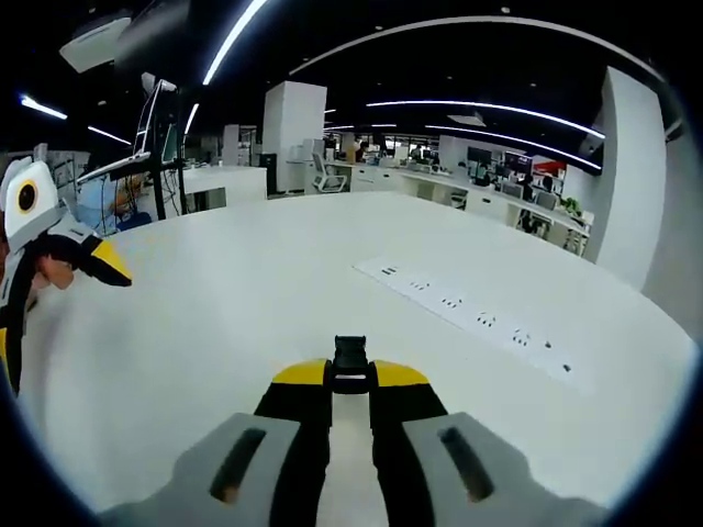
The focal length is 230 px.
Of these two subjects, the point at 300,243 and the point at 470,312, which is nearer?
the point at 470,312

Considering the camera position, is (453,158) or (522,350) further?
(453,158)

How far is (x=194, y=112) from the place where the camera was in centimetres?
374.9

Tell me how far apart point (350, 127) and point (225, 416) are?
609.6 centimetres

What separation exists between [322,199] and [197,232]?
36.4 centimetres

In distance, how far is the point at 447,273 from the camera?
270mm

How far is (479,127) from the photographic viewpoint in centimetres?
407.7

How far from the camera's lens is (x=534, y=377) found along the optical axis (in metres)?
0.12

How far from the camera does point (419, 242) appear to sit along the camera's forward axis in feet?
1.21

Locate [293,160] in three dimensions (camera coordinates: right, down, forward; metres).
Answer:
(-1.131, -2.030, 4.209)

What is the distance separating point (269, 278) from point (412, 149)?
17.358 ft

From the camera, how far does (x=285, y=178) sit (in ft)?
14.41

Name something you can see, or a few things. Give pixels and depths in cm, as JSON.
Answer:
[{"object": "white table", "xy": [275, 286], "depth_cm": 22.5}]

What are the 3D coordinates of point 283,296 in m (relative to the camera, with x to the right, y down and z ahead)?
(-0.063, 0.032, 0.210)

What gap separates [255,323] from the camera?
0.17 metres

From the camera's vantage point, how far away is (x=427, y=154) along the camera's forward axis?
4531mm

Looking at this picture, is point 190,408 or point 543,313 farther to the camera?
point 543,313
